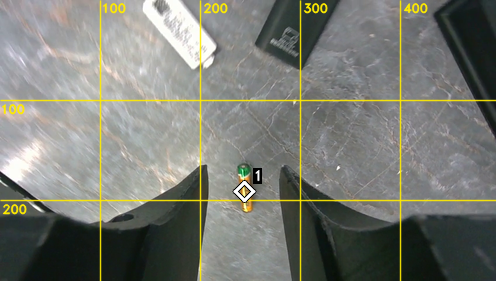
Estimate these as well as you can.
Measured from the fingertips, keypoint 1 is seventy-three millimetres away.
